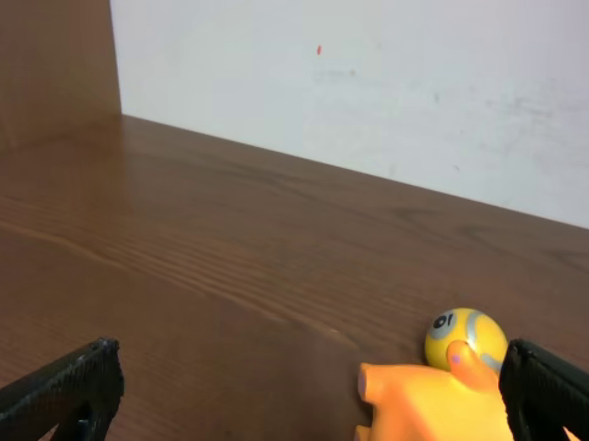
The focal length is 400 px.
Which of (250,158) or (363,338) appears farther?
(250,158)

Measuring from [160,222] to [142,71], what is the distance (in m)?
0.35

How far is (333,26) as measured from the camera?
0.54 metres

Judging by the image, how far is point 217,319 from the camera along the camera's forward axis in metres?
0.33

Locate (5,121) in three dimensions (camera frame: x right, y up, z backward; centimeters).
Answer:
(-38.4, 13.1, -53.6)

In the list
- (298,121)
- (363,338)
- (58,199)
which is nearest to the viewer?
(363,338)

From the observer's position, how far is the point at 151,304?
340 mm

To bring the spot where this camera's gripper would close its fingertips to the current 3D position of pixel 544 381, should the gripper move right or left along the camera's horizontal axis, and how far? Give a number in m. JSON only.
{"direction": "right", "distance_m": 0.050}

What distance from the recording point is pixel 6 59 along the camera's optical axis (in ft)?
1.70

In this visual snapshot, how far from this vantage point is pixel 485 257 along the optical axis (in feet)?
1.50

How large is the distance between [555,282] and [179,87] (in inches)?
23.85

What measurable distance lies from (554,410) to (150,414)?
0.806 ft

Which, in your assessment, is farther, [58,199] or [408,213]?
[408,213]

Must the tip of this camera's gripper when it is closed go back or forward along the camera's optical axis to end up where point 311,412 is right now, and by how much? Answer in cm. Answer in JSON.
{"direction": "forward", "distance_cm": 17.4}

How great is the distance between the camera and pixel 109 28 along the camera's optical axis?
65.2cm

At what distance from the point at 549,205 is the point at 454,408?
449mm

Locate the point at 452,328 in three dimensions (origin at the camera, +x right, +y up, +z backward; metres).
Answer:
(0.112, -0.077, -0.279)

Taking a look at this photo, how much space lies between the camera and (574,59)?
0.46 meters

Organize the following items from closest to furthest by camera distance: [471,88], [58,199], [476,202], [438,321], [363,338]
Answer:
1. [438,321]
2. [363,338]
3. [58,199]
4. [471,88]
5. [476,202]

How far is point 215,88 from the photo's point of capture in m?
0.64

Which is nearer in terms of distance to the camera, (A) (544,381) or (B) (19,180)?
(A) (544,381)

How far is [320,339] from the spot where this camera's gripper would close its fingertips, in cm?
24.0

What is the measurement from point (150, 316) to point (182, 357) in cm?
5.2

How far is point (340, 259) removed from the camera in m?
0.42

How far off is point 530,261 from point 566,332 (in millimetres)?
114

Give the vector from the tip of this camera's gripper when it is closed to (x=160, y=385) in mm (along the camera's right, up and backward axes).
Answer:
(-94, -80, -180)

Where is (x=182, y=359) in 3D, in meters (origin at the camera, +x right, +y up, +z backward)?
(-0.083, -0.103, -0.296)
